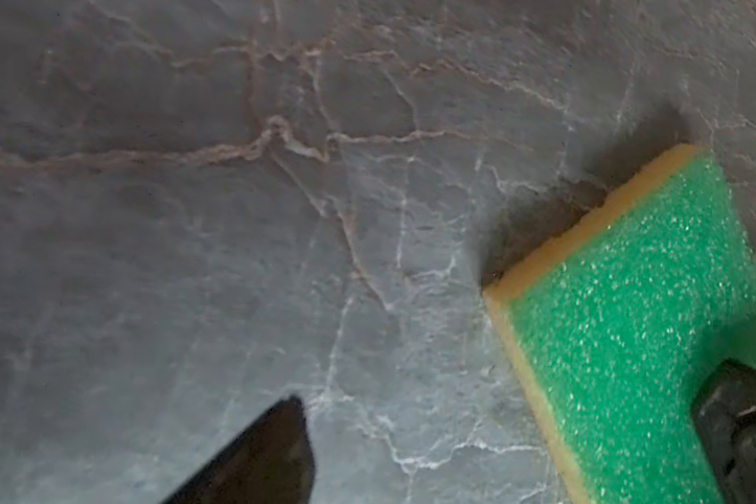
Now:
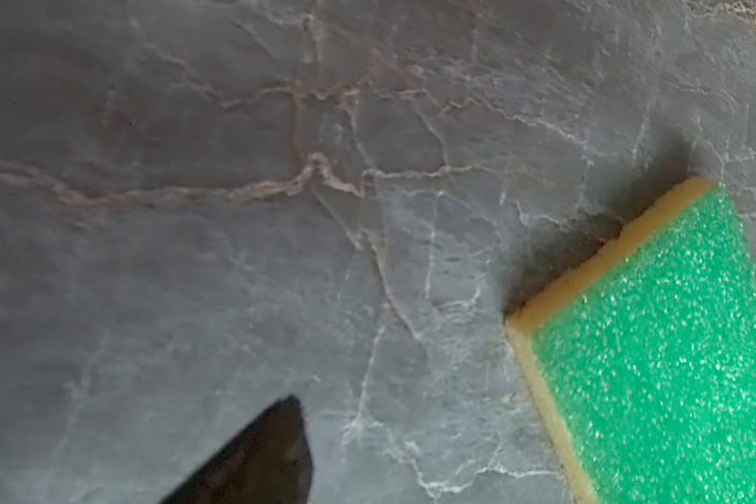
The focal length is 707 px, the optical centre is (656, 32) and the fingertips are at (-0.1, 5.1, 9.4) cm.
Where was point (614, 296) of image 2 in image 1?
[595, 264]
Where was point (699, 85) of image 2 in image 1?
[686, 49]
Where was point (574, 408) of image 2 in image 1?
[553, 379]
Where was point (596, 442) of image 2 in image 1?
[578, 415]
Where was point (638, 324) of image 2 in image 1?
[621, 293]
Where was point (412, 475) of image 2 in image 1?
[385, 450]
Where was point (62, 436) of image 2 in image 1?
[3, 411]
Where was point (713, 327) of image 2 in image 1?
[701, 297]
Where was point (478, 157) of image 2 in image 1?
[451, 122]
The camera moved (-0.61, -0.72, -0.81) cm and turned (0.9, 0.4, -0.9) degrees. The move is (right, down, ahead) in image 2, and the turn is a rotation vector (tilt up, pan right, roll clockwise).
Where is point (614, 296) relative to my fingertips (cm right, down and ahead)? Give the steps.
Match in image 1: (595, 264)
Lens distortion: small
With the camera's turn undone = (595, 264) rotated by (-0.9, -0.4, 0.9) degrees = (586, 275)
Parallax in x = 586 - 614 = -28 px
Pixels from centre = 586 - 656 = -70 px
Depth = (focal length * move right - pixels from centre * move ahead) / parallax = (707 * (-0.61) - (-70) * (-0.81)) / (-28) = (-431.27 - 56.7) / (-28) = -487.97 / (-28) = 17.4 cm
Right of the camera ≈ -1.0 cm
Down from the camera ≈ 6.1 cm
Offset = (right, down, depth) - fingertips = (-1.0, 6.1, 17.4) - (-0.1, 5.1, 9.4) = (-0.9, 1.0, 8.0) cm
Between the fingers? no
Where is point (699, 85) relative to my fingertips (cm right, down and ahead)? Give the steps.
Match in image 1: (686, 49)
Lens distortion: small, but non-square pixels can throw off triangulation
Depth by eye ≈ 22.5 cm
Right of the camera = (x - centre x) * depth / focal length = (699 - 656) * 22.5 / 707 = 1.4 cm
Down from the camera = (y - centre y) * depth / focal length = (85 - 32) * 22.5 / 707 = 1.7 cm
Offset = (right, down, depth) - fingertips = (1.4, 1.7, 22.5) - (-0.1, 5.1, 9.4) = (1.5, -3.4, 13.1) cm
Between the fingers? no
